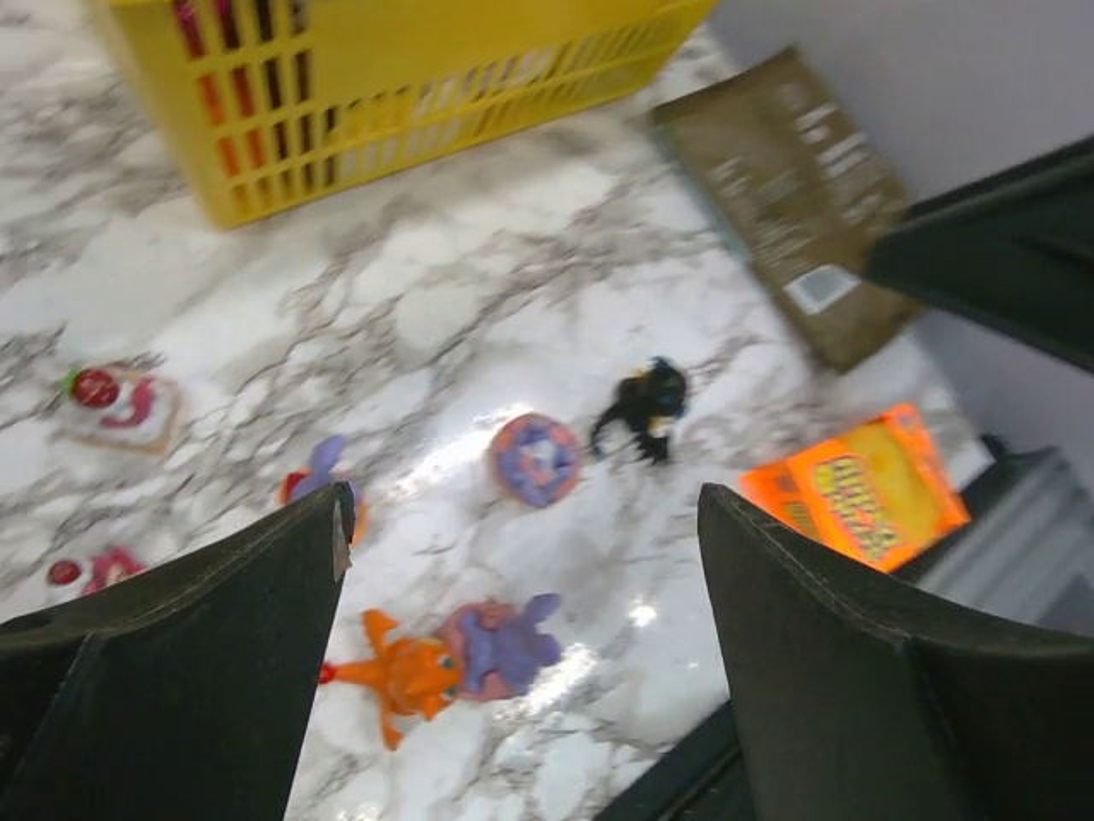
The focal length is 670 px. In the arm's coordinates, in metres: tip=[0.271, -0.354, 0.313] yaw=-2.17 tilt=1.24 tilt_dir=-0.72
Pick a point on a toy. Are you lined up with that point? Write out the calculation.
Toy: pixel (534, 452)
Where the gripper would land if lowered straight down: (381, 600)
Offset right in the picture ≈ 0.082 m
Offset up in the picture ≈ 0.089 m
Picture right, in the arm's axes = (cos(yaw), sin(yaw)) = (cos(-2.17), sin(-2.17)) = (-0.564, -0.826)
Picture up, in the arm's axes = (-sin(yaw), cos(yaw)) = (0.826, -0.564)
Move = offset right × picture right + offset up × picture up = 0.082 × (-0.564, -0.826) + 0.089 × (0.826, -0.564) = (0.027, -0.118) m
Target = tip + move = (0.271, -0.354) + (0.027, -0.118) = (0.298, -0.472) m
Length of the move = √(0.027² + (-0.118)²) = 0.121 m
Lined up (within 0.02 m)? 0.121 ≥ 0.02, so no
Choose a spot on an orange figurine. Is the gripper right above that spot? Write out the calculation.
Orange figurine: pixel (412, 674)
Where the gripper would land if lowered straight down: (381, 600)
Offset right in the picture ≈ 0.014 m
Offset up in the picture ≈ -0.041 m
Picture right, in the arm's axes = (cos(yaw), sin(yaw)) = (cos(-2.17), sin(-2.17)) = (-0.564, -0.826)
Picture up, in the arm's axes = (-sin(yaw), cos(yaw)) = (0.826, -0.564)
Move = offset right × picture right + offset up × picture up = 0.014 × (-0.564, -0.826) + (-0.041) × (0.826, -0.564) = (-0.042, 0.012) m
Target = tip + move = (0.271, -0.354) + (-0.042, 0.012) = (0.229, -0.342) m
Length of the move = √((-0.042)² + 0.012²) = 0.044 m
Lined up (within 0.02 m)? 0.044 ≥ 0.02, so no
